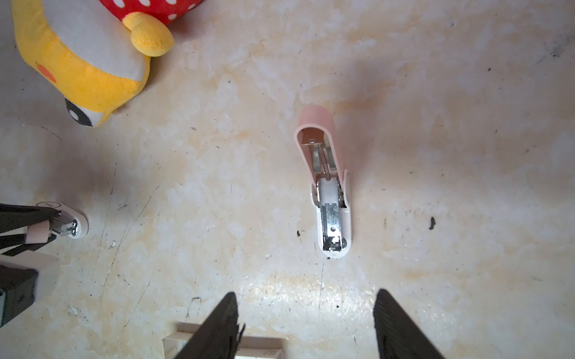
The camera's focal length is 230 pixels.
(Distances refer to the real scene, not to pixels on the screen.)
From the spot at <94, 214> to the spot at <228, 189> it is 19.7 cm.
In camera coordinates, the spot at <305, 95> has a depth of 19.3 cm.
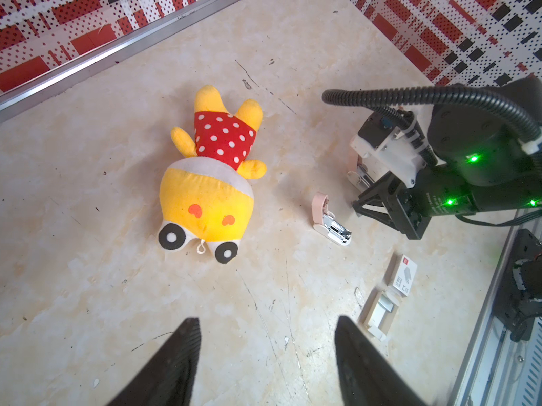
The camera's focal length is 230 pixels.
From the spot at <104, 172> to the spot at <433, 243> it is 54.7 cm.
In camera coordinates, the spot at <49, 151> has a depth of 30.1 cm.
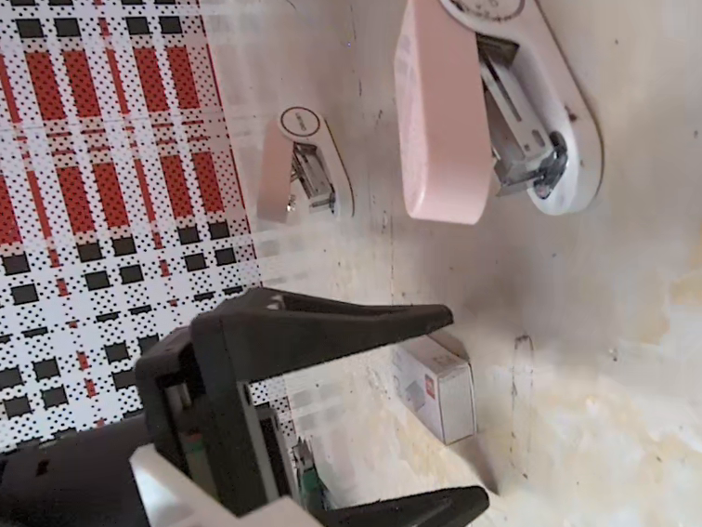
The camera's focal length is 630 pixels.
From the spot at <544, 77> to the spot at <168, 390> it is 14.3 cm.
In camera coordinates, the spot at <66, 379> has a depth of 81.3 cm.
